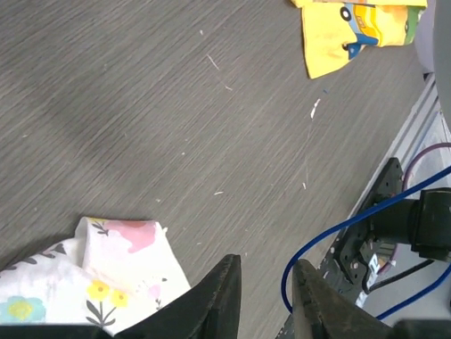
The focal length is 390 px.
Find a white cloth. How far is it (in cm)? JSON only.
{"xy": [104, 278], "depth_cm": 24.7}
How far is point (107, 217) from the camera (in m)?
0.279
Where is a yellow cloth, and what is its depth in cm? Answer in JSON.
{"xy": [345, 27], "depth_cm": 45.4}
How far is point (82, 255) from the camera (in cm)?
25.0
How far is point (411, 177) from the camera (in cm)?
63.6
